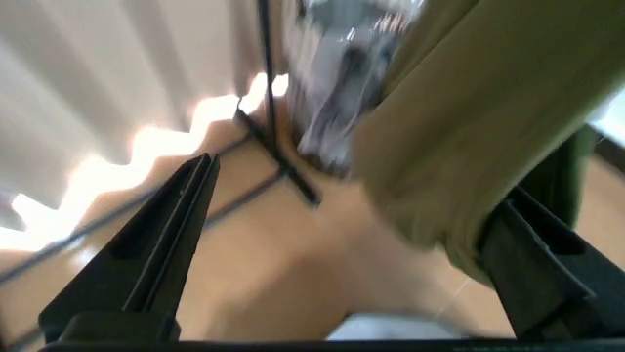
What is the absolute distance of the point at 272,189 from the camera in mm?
883

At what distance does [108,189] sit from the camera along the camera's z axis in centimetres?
84.5

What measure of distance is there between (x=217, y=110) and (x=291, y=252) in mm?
467

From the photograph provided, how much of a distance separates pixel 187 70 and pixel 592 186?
3.855 ft

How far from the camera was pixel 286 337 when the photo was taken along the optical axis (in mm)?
716

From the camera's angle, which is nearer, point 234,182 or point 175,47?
point 175,47

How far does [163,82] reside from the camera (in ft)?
2.449

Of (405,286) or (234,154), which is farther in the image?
(234,154)

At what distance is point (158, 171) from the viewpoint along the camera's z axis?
88.2 centimetres

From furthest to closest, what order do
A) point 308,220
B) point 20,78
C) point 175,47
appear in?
point 308,220
point 175,47
point 20,78

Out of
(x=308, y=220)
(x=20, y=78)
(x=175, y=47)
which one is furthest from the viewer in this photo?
(x=308, y=220)

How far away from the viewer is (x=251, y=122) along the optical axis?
96.1 cm

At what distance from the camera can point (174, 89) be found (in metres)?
0.789

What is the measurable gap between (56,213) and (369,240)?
0.787 m

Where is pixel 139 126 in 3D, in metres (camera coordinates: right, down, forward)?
(-0.428, -0.116, 0.807)

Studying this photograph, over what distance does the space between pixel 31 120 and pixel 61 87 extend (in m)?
0.093

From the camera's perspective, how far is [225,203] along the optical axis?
2.811 feet

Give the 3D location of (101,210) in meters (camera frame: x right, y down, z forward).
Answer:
(-0.533, 0.097, 0.819)

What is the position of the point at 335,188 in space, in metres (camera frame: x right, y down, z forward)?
(0.072, 0.042, 0.897)

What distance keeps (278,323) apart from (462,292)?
46.3 centimetres

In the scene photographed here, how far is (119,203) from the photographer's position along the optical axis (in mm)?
832

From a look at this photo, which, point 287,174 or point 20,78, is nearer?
point 20,78

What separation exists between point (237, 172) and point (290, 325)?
41.8 centimetres
